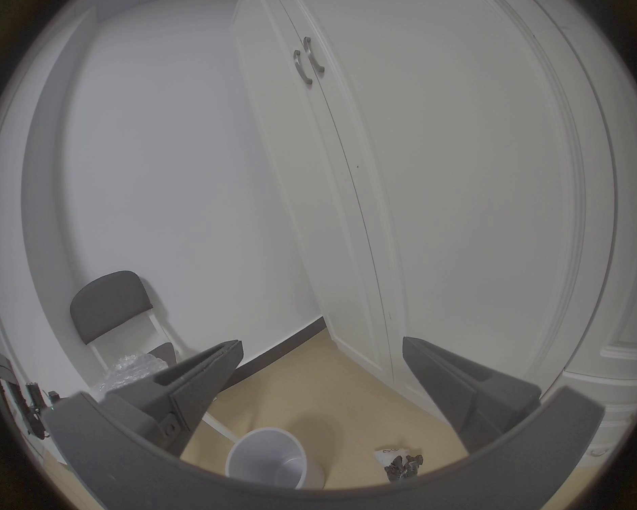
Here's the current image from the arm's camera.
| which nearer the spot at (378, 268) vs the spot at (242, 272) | the spot at (378, 268) |
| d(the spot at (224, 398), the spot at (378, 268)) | 1027 mm |
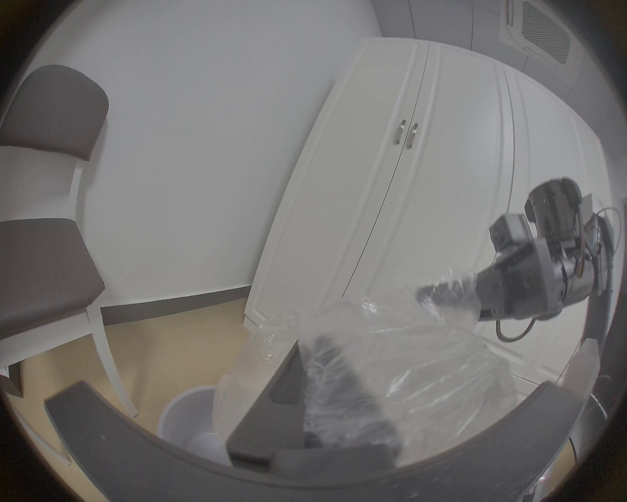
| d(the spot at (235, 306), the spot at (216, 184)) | 699 mm |
